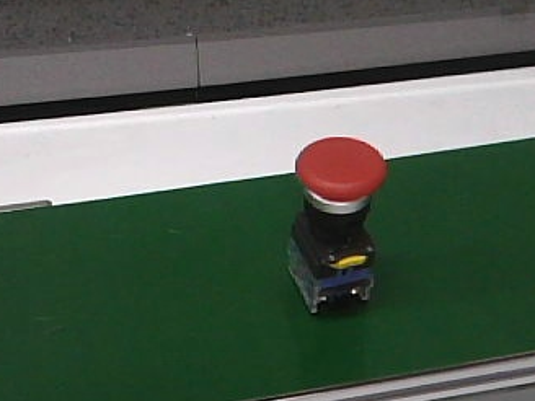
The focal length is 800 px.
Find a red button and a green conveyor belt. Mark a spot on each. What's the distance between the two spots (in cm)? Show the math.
Red button: at (341, 168), depth ≈ 32.8 cm
Green conveyor belt: at (145, 307), depth ≈ 38.2 cm
Gap in the image plane ≈ 10.3 cm
Depth gap = 38.2 - 32.8 = 5.4 cm
Total distance = √(gap in the image plane² + depth gap²) = √(10.3² + 5.4²) = 11.6 cm
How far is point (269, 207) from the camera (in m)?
0.43
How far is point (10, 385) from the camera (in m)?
0.35
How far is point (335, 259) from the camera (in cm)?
34.6
